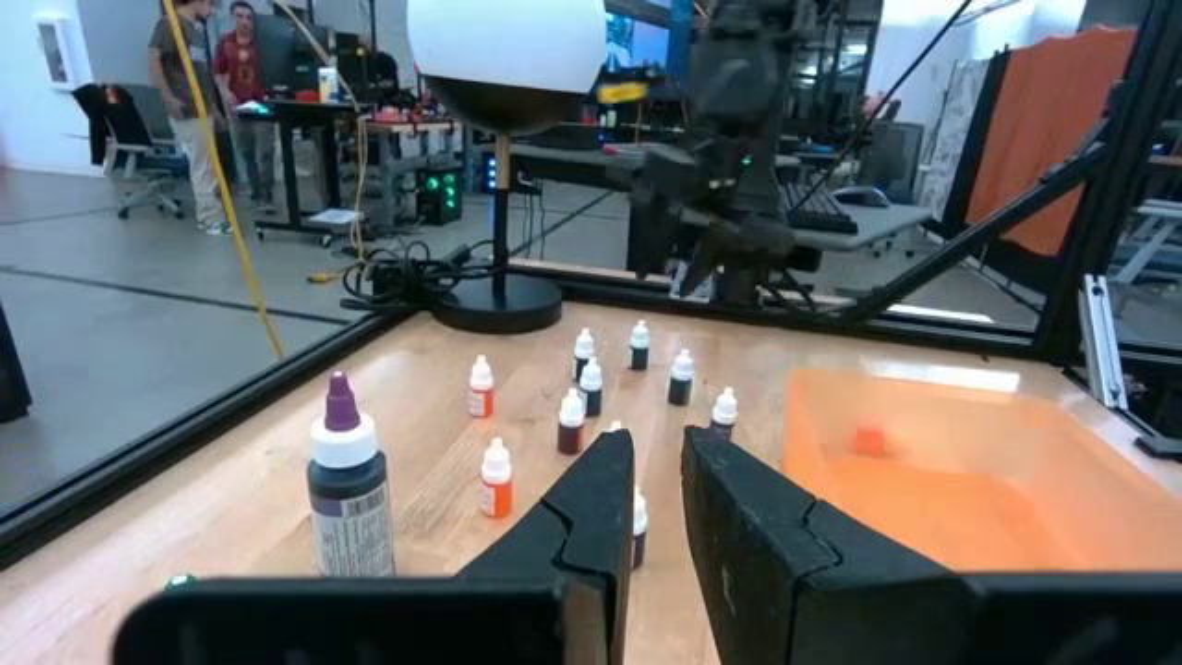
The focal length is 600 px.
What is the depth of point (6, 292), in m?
3.08
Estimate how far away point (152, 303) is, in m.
3.08
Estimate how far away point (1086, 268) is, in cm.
64.1
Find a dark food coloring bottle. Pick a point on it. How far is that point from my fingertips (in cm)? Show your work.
Where the fingertips would meet: at (651, 443), depth ~ 11.0 cm
Dark food coloring bottle: at (573, 405), depth ~ 42.4 cm
Ahead = object depth - fingertip depth = 42.4 - 11.0 = 31.4 cm
Right of the fingertips ~ -2.6 cm
Down from the fingertips ~ 2.8 cm
Distance = sqrt(ahead**2 + right**2 + down**2) = sqrt(31.4**2 + (-2.6)**2 + 2.8**2) = 31.6 cm
